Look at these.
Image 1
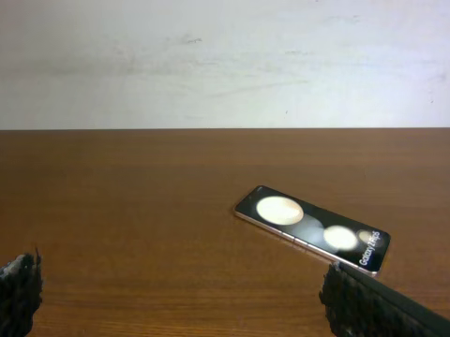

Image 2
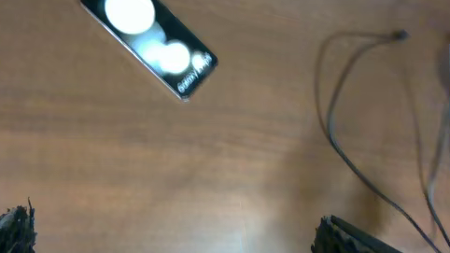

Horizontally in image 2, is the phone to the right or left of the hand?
left
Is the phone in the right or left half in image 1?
right
